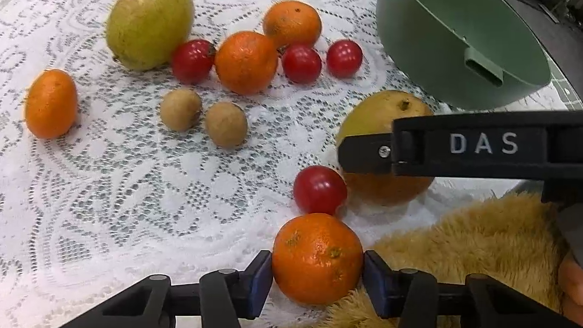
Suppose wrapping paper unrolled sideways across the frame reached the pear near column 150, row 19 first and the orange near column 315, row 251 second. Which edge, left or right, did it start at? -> Left
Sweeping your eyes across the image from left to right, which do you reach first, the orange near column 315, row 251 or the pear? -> The pear
